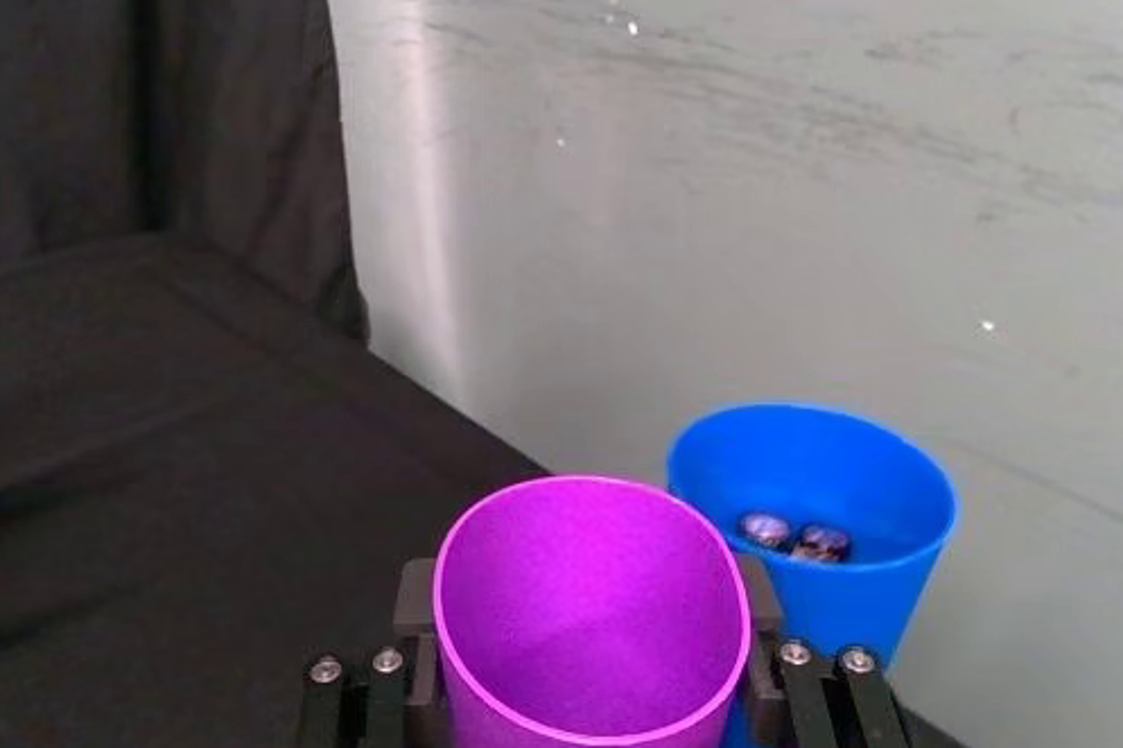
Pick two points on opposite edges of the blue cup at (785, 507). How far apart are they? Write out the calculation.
True size: about 6.0 cm
Edges: (670, 454), (928, 574)
Apparent size = sqrt((928 - 670)^2 + (574 - 454)^2) = 285 px
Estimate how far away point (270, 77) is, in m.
0.840
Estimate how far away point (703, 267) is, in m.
0.734
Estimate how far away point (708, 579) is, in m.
0.157
